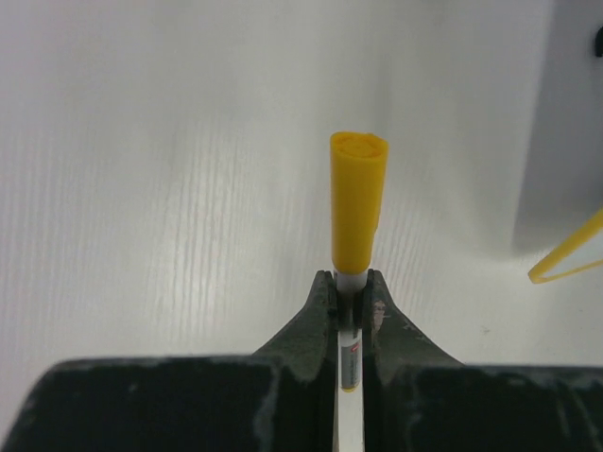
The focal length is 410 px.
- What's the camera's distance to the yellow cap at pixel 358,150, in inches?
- 3.4 in.
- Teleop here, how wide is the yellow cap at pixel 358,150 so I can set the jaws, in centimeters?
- 1.1 cm.
